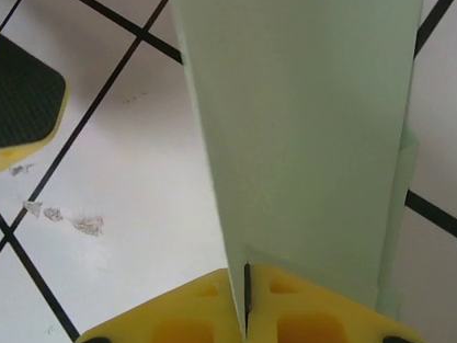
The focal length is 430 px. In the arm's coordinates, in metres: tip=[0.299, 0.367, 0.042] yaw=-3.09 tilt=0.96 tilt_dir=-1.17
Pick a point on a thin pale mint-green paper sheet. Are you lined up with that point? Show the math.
Thin pale mint-green paper sheet: at (296, 30)
Where the gripper would land if lowered vertically: (293, 298)
Gap right in the image ~ 0.010 m
Gap up in the image ~ 0.079 m
Image right, in the arm's axes = (cos(yaw), sin(yaw)) = (cos(-3.09), sin(-3.09)) = (-0.999, -0.052)
Image up, in the arm's axes = (-sin(yaw), cos(yaw)) = (0.052, -0.999)
Move = gap right * image right + gap up * image up = 0.010 * (-0.999, -0.052) + 0.079 * (0.052, -0.999) = (-0.006, -0.079) m
Target = tip + move = (0.299, 0.367) + (-0.006, -0.079) = (0.293, 0.288) m
Length of the move = sqrt((-0.006)**2 + (-0.079)**2) = 0.079 m
Lined up (within 0.02 m)? 0.079 >= 0.02, so no
